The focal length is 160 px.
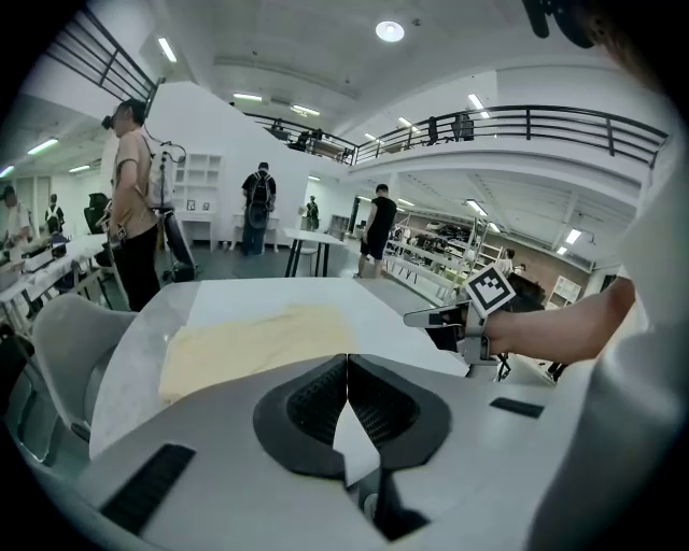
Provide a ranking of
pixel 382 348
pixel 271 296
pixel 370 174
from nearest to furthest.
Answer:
1. pixel 382 348
2. pixel 271 296
3. pixel 370 174

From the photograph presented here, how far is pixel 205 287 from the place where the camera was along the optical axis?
500 millimetres

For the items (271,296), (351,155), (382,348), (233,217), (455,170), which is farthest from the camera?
(351,155)

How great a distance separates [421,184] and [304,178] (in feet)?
11.026

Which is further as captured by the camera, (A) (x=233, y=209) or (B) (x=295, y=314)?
(A) (x=233, y=209)

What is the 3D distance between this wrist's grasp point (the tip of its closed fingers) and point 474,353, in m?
0.240

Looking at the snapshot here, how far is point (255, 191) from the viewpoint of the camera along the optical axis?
7.992ft

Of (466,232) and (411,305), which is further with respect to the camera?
(466,232)

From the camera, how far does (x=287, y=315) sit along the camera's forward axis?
0.486 metres

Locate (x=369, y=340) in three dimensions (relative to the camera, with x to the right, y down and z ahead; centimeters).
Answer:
(7.0, 20.1, 46.3)

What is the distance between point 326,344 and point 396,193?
4085 mm

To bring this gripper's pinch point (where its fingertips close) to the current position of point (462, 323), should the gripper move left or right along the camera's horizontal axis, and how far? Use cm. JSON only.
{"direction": "right", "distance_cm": 18.9}

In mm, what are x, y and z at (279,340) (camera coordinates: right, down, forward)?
(-170, 172, 381)

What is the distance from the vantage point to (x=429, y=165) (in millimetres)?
2629

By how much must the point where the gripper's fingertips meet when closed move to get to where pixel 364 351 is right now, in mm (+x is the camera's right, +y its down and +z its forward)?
(41, 159, 307)

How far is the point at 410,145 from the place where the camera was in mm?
3252

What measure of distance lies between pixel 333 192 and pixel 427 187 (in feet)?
12.131

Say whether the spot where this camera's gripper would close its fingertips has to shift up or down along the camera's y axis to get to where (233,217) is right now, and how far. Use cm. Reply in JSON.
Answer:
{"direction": "up", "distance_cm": 115.9}

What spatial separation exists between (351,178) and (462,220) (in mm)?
4110

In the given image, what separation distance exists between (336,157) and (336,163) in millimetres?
338

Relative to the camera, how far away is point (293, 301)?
1.876 ft

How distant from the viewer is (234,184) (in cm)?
279.5

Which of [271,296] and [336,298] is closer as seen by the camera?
[271,296]

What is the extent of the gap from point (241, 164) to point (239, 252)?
189.0 centimetres

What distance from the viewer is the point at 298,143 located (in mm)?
4588

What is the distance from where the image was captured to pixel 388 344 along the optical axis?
18.05 inches

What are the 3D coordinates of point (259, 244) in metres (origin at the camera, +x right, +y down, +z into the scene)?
(-1.706, -0.565, 2.989)
